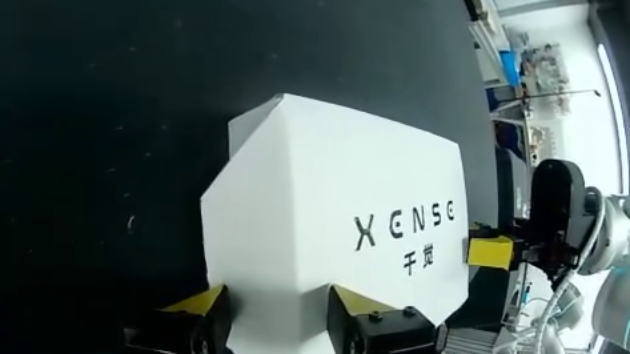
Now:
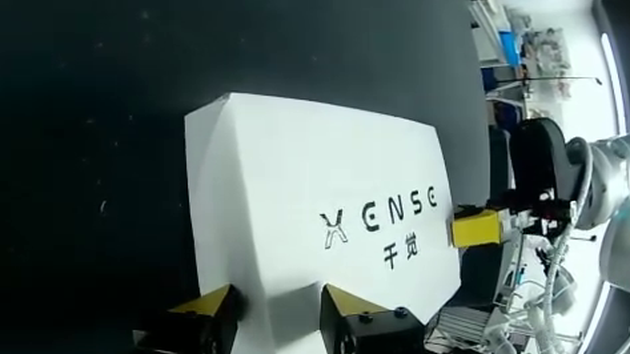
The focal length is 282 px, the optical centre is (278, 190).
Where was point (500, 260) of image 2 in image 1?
[507, 282]
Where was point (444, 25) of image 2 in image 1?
[451, 46]
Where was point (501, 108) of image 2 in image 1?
[502, 128]
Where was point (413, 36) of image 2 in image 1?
[426, 57]
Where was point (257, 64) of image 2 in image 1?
[290, 78]
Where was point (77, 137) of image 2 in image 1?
[105, 142]
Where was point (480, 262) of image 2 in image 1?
[488, 282]
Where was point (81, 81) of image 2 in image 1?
[111, 82]
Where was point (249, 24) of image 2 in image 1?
[281, 38]
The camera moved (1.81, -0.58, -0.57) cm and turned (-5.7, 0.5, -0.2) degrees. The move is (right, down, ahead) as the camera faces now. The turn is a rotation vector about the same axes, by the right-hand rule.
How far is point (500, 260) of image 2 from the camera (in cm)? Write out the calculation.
Same point in image 1: (507, 282)
Lens distortion: too large to triangulate
Depth by eye: about 85.0 cm
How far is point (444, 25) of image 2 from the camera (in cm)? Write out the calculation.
Same point in image 1: (451, 46)
Lens distortion: too large to triangulate
Depth by eye: about 35.4 cm
